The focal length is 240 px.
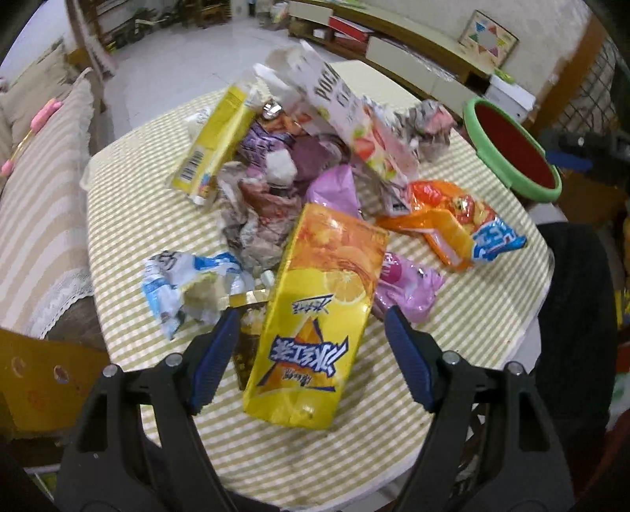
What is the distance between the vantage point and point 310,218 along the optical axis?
0.405 feet

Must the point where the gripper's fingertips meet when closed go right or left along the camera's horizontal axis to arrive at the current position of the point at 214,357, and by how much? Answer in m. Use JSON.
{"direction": "left", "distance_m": 0.037}

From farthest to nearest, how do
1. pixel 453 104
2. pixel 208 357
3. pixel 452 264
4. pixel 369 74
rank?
1. pixel 453 104
2. pixel 369 74
3. pixel 452 264
4. pixel 208 357

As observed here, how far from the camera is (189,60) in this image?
1.226m

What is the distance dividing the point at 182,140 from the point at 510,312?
444 mm

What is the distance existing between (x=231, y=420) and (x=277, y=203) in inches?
6.67

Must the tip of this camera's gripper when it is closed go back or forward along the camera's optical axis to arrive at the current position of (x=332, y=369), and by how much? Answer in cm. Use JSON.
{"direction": "back", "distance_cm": 2.3}

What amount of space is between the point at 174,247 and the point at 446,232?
0.817 ft

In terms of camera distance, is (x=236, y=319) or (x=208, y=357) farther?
(x=236, y=319)

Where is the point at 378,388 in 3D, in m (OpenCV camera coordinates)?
(0.051, 0.112, 0.165)

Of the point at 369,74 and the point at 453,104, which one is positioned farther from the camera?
the point at 453,104

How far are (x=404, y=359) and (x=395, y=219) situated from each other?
0.494 ft

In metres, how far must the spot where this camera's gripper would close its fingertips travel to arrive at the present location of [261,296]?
0.043

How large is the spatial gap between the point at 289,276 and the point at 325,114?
0.096 m

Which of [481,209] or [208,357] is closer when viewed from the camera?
[208,357]

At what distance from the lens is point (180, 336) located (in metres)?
0.168

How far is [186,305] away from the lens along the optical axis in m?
0.140

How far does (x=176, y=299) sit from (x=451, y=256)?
224 millimetres

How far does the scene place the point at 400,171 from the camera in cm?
18.1

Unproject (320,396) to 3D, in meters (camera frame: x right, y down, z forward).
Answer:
(0.003, 0.074, 0.104)

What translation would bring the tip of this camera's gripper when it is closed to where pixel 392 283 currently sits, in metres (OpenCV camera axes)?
(0.057, -0.009, 0.035)

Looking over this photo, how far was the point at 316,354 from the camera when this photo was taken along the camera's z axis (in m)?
0.108

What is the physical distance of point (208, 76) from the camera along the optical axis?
108.9 cm

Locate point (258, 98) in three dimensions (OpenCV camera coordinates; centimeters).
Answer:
(-5.0, -13.7, 18.9)

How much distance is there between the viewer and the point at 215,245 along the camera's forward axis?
0.203m

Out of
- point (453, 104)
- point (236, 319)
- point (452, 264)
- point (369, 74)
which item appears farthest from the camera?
point (453, 104)

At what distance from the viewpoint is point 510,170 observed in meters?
0.258
